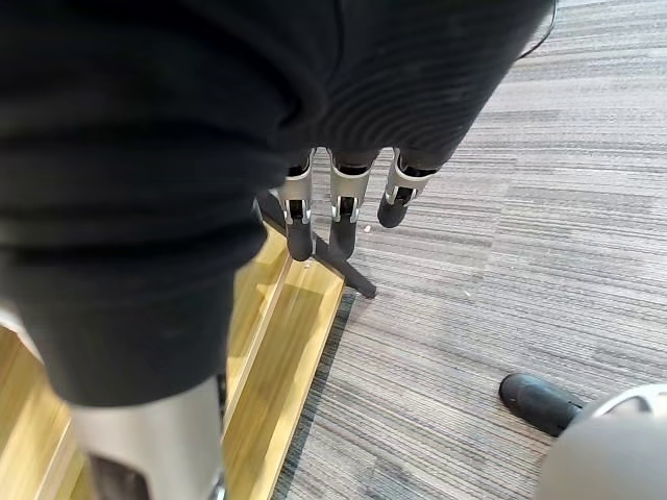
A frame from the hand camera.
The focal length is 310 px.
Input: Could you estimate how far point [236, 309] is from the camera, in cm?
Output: Around 41.6 centimetres.
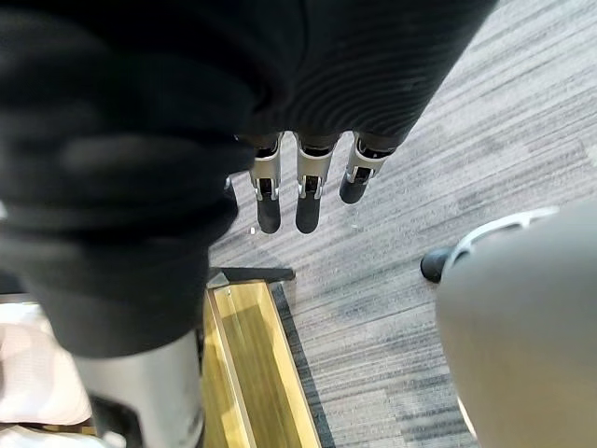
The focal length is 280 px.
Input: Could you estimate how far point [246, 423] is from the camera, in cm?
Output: Around 38.0 centimetres.
